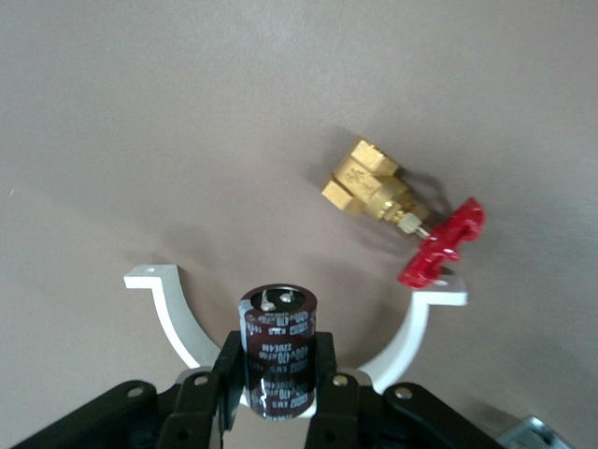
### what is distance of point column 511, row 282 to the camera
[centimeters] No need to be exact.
20 centimeters

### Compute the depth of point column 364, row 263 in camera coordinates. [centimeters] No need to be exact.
21 centimeters

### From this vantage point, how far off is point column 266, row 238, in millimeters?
221 millimeters

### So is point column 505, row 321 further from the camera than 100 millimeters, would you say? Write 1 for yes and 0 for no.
1

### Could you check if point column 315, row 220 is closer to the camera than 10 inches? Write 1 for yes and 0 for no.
1

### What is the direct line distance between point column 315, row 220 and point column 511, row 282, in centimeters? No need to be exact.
11 centimeters

